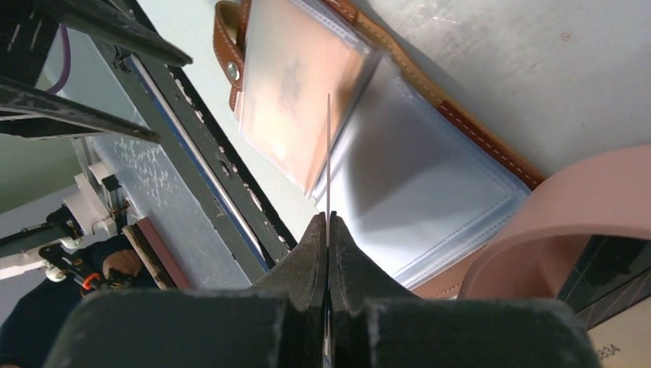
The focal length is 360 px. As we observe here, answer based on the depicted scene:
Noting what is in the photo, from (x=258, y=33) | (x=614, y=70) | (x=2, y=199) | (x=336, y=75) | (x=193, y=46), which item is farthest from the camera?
(x=2, y=199)

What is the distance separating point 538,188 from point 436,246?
53mm

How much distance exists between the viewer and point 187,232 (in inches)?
18.39

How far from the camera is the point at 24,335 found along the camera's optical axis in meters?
0.90

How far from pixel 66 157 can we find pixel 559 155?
189.0 centimetres

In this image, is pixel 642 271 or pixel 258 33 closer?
pixel 642 271

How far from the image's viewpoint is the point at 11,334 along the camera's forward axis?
896 millimetres

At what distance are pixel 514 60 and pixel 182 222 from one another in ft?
1.44

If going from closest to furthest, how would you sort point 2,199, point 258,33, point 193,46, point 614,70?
point 614,70, point 258,33, point 193,46, point 2,199

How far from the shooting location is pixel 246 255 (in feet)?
1.09

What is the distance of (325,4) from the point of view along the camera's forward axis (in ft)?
0.42

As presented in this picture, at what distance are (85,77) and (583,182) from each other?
1.830 ft

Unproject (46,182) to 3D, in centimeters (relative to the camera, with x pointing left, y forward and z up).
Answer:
(127.4, 162.3, 0.6)

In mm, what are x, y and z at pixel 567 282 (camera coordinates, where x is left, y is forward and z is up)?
(-70, 101, -29)

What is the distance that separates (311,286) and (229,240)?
283mm

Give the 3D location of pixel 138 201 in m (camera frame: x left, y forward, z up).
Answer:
(0.326, 0.621, -0.031)

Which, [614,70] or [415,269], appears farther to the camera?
[415,269]

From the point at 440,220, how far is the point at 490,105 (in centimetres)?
4.7

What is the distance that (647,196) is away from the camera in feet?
0.20

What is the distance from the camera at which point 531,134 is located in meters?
0.10

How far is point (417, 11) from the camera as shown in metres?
0.11

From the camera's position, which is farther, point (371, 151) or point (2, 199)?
point (2, 199)

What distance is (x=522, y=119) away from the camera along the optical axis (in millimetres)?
103
